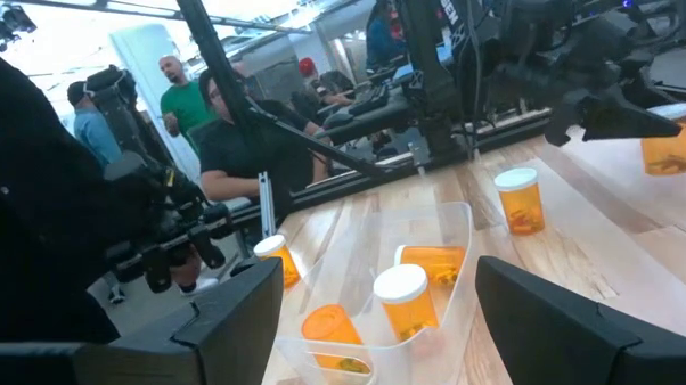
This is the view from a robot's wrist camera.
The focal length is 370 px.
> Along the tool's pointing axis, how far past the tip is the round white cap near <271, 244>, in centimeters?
Roughly 36.3cm ahead of the tips.
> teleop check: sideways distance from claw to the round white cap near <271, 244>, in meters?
From here, 0.114m left.
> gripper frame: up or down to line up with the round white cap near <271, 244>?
Shift down.
